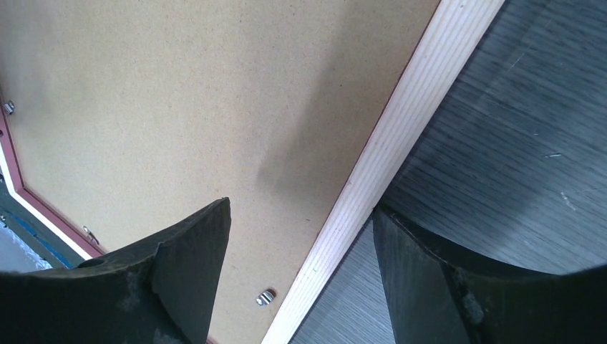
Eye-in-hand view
How far back from the lens is pixel (295, 97)? I need it in cm. Tell me briefly.
Answer: The camera is 14.3 cm from pixel (295, 97).
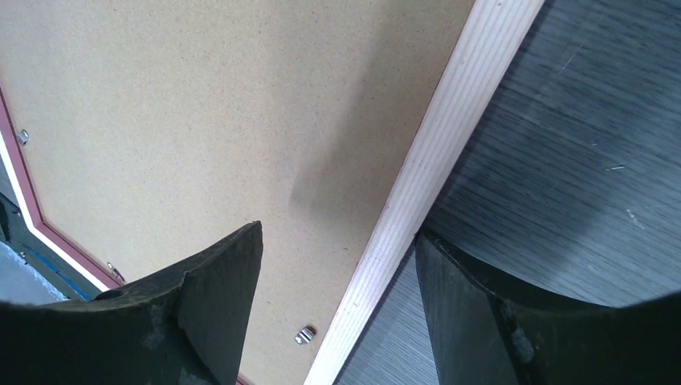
How far back from the lens is pixel (311, 82)? I need it in cm. Tell me briefly.
Answer: The camera is 14.1 cm from pixel (311, 82).
